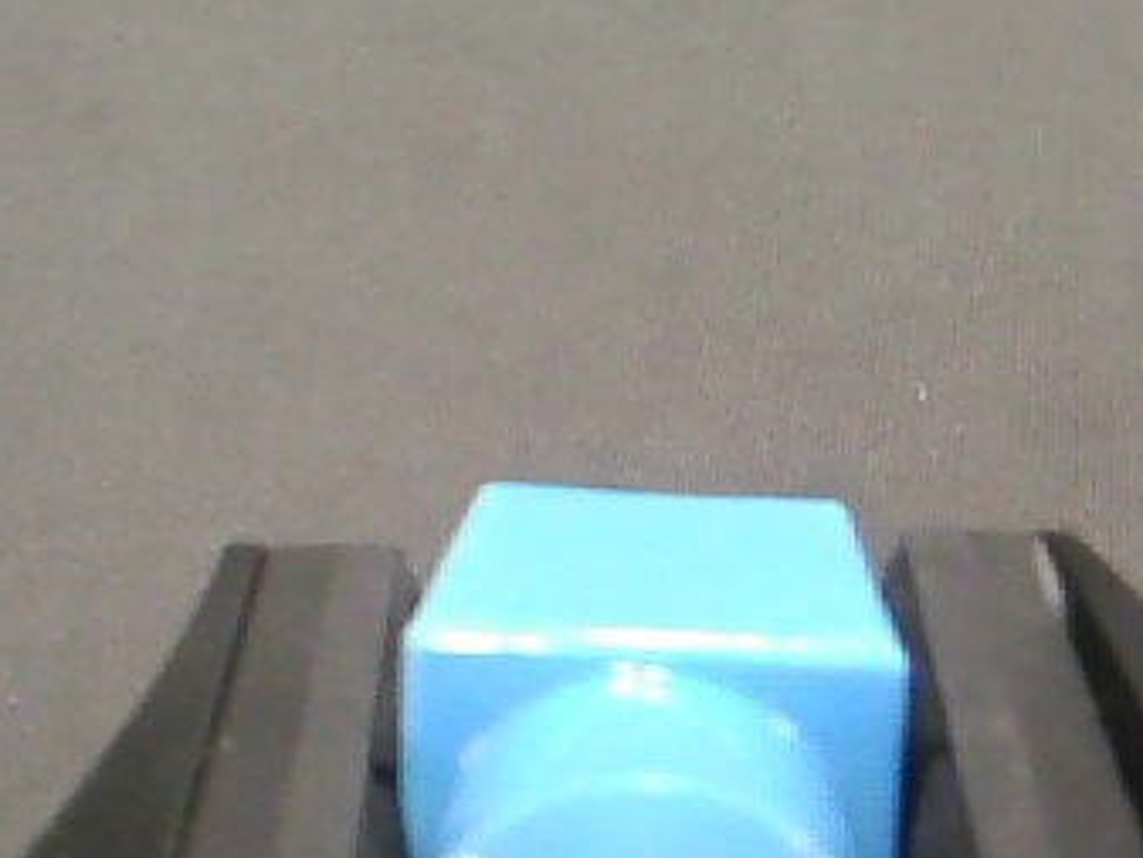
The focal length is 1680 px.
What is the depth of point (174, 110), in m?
0.618
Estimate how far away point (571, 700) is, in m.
0.097
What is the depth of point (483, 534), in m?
0.112
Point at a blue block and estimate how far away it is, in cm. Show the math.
Pixel: (656, 686)
Edges: (401, 769), (896, 786)
Size in pixels = sqrt((896 - 401)**2 + (786 - 769)**2) = 495 px
Physical size ~ 2.9 cm
Distance = focal length * physical size / size in pixels = 1680 * 2.9 / 495 = 9.8 cm
